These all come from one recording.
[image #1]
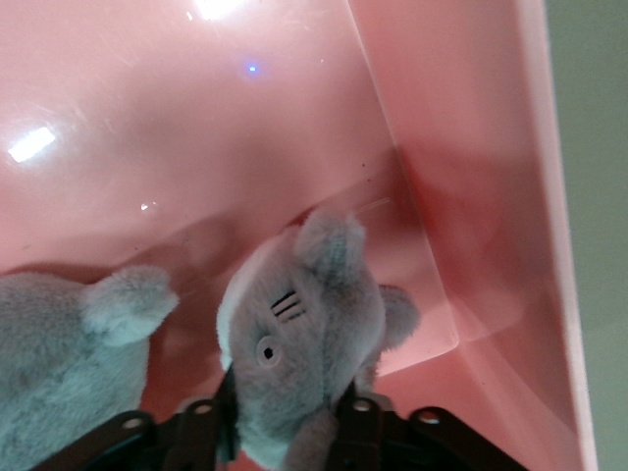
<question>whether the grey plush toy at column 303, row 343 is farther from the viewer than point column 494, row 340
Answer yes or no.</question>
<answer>No</answer>
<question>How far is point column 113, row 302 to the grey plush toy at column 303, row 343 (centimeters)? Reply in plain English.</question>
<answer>Measured point to point, point column 113, row 302 and the grey plush toy at column 303, row 343 are 7.7 cm apart.</answer>
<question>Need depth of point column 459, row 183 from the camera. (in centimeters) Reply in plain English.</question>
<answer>The depth of point column 459, row 183 is 12.2 cm.</answer>
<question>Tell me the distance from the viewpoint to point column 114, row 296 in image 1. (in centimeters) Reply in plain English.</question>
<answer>The distance between the camera and point column 114, row 296 in image 1 comes out to 14.6 cm.</answer>
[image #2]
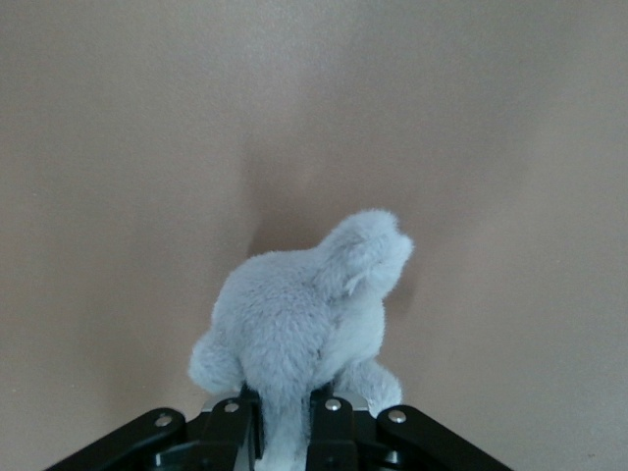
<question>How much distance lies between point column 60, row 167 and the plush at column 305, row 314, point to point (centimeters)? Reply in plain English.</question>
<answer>A straight line from point column 60, row 167 to the plush at column 305, row 314 would be 14.9 cm long.</answer>
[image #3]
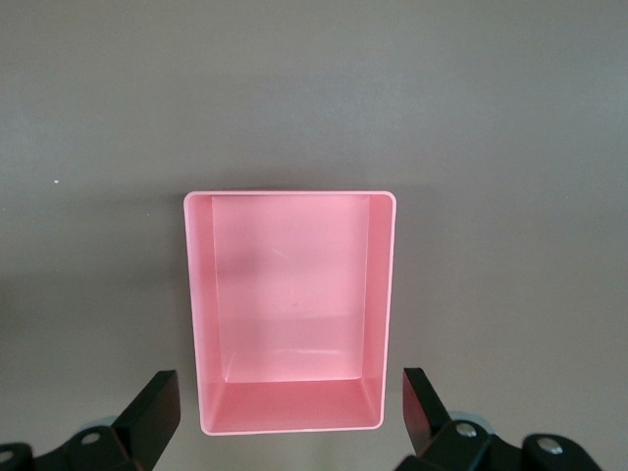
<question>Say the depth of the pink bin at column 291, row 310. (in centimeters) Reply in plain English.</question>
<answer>From where the picture was taken, the pink bin at column 291, row 310 is about 57.1 cm away.</answer>
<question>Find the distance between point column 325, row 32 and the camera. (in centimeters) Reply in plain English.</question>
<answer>The z-distance from the camera to point column 325, row 32 is 47.7 cm.</answer>
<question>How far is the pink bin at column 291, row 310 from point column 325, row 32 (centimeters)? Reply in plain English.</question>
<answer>The vector from the pink bin at column 291, row 310 to point column 325, row 32 has a length of 38.3 cm.</answer>
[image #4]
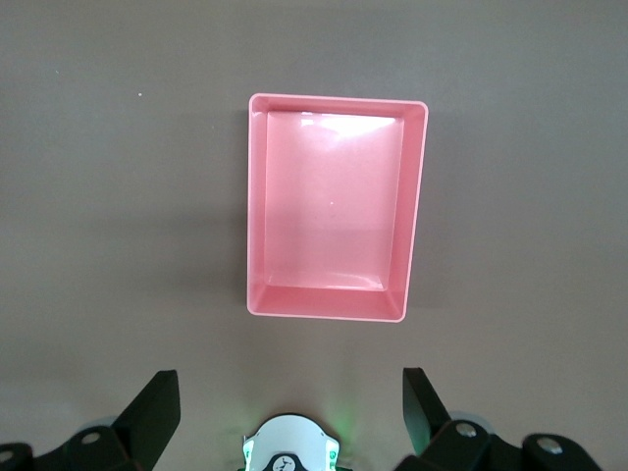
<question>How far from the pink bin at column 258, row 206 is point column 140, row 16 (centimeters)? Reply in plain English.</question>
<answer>A string stretched from point column 140, row 16 to the pink bin at column 258, row 206 would measure 34.0 cm.</answer>
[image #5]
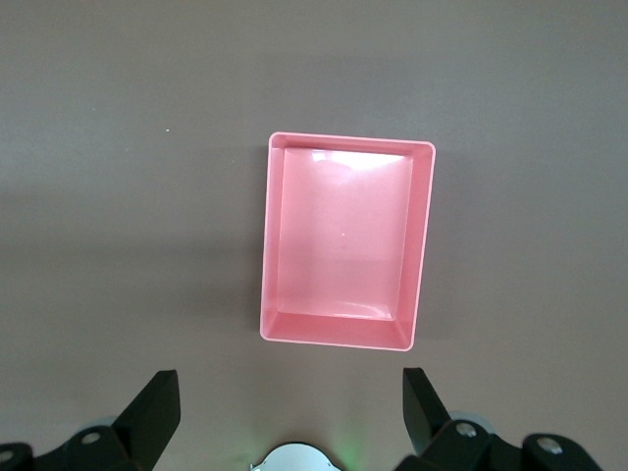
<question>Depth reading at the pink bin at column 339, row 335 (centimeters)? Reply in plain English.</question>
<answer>In camera coordinates, the pink bin at column 339, row 335 has a depth of 62.8 cm.</answer>
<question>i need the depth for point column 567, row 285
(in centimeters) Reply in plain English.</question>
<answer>The distance between the lens and point column 567, row 285 is 66.1 cm.</answer>
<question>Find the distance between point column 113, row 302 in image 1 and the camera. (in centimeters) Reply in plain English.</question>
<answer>The camera is separated from point column 113, row 302 in image 1 by 14.5 cm.</answer>
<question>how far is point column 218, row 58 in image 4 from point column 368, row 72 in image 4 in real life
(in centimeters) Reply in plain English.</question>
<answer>Taking depth into account, point column 368, row 72 in image 4 and point column 218, row 58 in image 4 are 23.3 cm apart.</answer>
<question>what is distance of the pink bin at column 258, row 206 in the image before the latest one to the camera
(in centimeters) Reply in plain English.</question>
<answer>From where the picture was taken, the pink bin at column 258, row 206 in the image before the latest one is about 59.6 cm away.</answer>
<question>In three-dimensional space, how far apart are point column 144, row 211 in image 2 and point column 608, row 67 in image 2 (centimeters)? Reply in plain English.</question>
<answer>Point column 144, row 211 in image 2 and point column 608, row 67 in image 2 are 23.3 cm apart.</answer>
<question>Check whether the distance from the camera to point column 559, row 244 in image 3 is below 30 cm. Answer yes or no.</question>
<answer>No</answer>
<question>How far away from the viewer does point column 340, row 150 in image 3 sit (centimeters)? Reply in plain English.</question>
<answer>The distance from the camera to point column 340, row 150 in image 3 is 51.4 cm.</answer>
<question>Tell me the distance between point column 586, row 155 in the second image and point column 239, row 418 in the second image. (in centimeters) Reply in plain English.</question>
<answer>The 3D distance between point column 586, row 155 in the second image and point column 239, row 418 in the second image comes to 19.5 cm.</answer>
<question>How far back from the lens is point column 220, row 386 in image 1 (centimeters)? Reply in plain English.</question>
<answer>The range from the camera to point column 220, row 386 in image 1 is 13.4 cm.</answer>
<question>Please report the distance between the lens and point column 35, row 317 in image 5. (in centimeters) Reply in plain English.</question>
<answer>Seen from the camera, point column 35, row 317 in image 5 lies at a depth of 73.0 cm.</answer>
